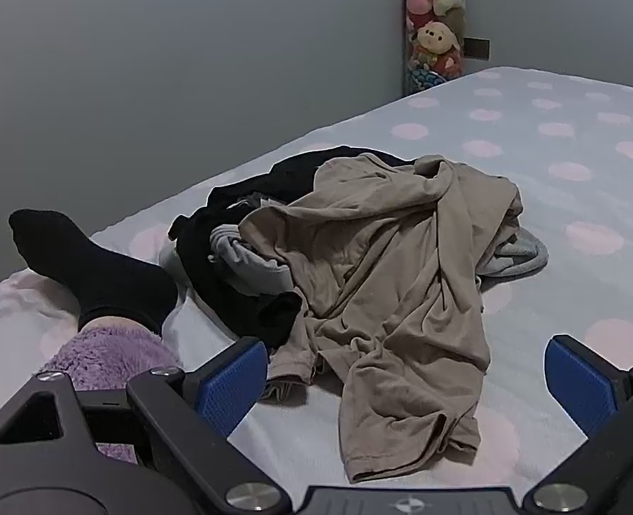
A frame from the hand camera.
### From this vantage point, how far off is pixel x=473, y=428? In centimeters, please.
35.3 centimeters

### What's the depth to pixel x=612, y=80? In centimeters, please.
163.5 centimeters

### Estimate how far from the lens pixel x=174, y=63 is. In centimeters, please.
142.0 centimeters

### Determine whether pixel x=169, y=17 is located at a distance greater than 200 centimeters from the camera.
nope

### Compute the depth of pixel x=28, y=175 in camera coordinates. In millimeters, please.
1223 millimeters

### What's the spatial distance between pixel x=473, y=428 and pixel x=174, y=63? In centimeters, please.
138.4 centimeters

